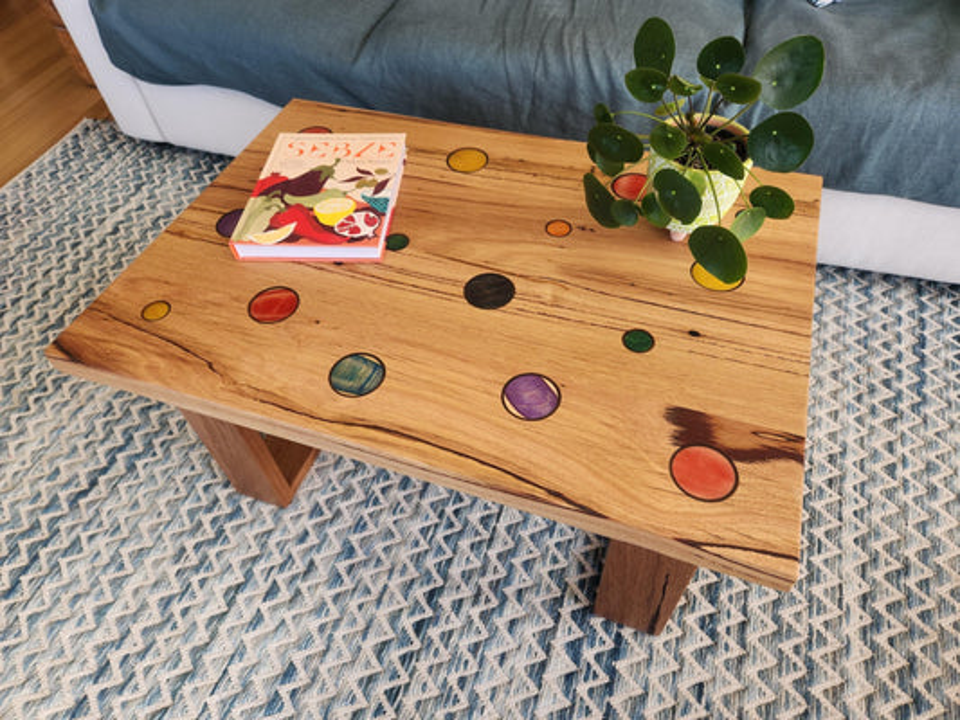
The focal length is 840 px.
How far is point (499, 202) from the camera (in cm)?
129.3
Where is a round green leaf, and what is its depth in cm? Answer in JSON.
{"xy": [791, 71], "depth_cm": 98.4}
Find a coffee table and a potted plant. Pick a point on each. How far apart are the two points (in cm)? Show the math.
Coffee table: at (490, 355), depth ≈ 109.6 cm
Potted plant: at (703, 144), depth ≈ 107.8 cm
Gap in the image plane ≈ 38.2 cm
Depth gap = 109.6 - 107.8 = 1.8 cm
Distance = √(gap in the image plane² + depth gap²) = √(38.2² + 1.8²) = 38.2 cm
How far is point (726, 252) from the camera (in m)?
1.01
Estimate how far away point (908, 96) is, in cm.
150.0
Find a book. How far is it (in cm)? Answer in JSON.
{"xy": [323, 198], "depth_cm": 127.4}
